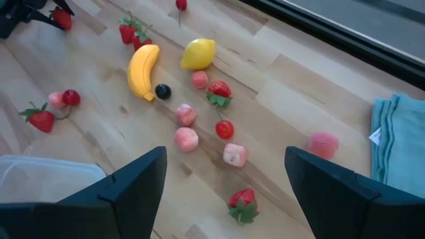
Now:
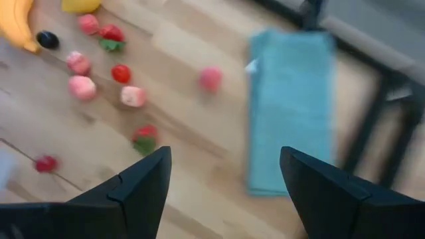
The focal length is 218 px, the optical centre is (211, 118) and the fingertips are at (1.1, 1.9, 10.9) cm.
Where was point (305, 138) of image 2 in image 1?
out of view
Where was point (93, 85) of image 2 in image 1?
[196, 138]
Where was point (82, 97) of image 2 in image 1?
[185, 148]
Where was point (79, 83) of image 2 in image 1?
[185, 135]
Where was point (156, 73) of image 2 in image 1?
[259, 132]
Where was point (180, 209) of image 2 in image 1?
out of view
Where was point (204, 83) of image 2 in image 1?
[314, 150]
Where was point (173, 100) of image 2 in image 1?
[275, 164]
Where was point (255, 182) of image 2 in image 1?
out of view
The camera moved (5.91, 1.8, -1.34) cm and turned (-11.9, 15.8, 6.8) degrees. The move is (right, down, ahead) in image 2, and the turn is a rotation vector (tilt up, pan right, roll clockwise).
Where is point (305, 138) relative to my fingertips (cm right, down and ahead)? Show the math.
Match in image 1: out of view, so can't triangulate
Depth ≈ 29.8 cm
Right of the camera ≈ 13.0 cm
Down from the camera ≈ 2.8 cm
From the fingertips = (right, down, depth) - fingertips = (13.0, 2.8, 29.8) - (1.1, 1.9, 10.9) = (11.9, 0.9, 18.9) cm
Would closing now pinch that exact spot? no
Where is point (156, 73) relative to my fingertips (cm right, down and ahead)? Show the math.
Match in image 1: (259, 132)
Lens distortion: small
Without the rotation = (259, 132) rotated by (11.9, -15.8, -6.8) degrees = (197, 84)
Shift in x = 197 - 156 = 41 px
Pixels from centre = 197 - 211 = -14 px
Depth = (focal length · move right - pixels from centre · move ahead) / shift = (218 · 5.91 - (-14) · (-1.34)) / 41 = (1288.38 - 18.76) / 41 = 1269.62 / 41 = 31.0 cm
Right of the camera = (x - centre x) · depth / focal length = (156 - 211) · 31.0 / 218 = -7.8 cm
Down from the camera = (y - centre y) · depth / focal length = (73 - 118) · 31.0 / 218 = -6.4 cm
From the fingertips = (right, down, depth) - fingertips = (-7.8, -6.4, 31.0) - (1.1, 1.9, 10.9) = (-8.9, -8.3, 20.1) cm
Would closing now pinch that exact spot? no
